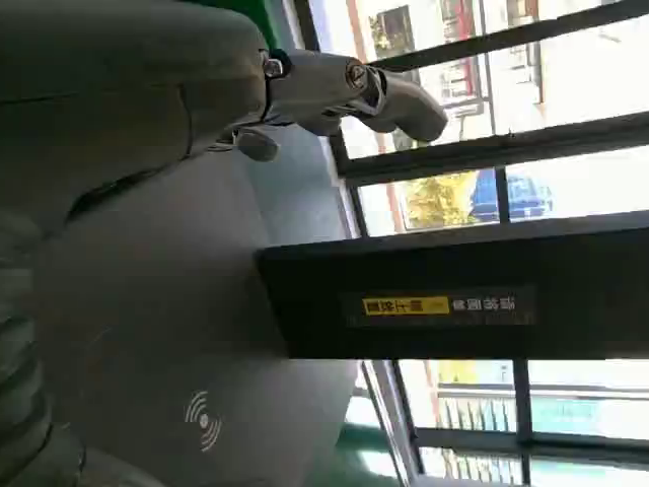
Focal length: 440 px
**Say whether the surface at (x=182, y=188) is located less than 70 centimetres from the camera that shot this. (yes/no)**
Yes

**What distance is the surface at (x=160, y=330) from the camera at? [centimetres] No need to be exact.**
32 centimetres

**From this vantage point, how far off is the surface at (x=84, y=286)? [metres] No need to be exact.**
0.26 metres

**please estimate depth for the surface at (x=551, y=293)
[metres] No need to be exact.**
0.36 metres

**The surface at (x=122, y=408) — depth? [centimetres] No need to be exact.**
27 centimetres

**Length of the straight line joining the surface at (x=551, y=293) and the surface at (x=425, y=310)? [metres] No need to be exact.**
0.11 metres

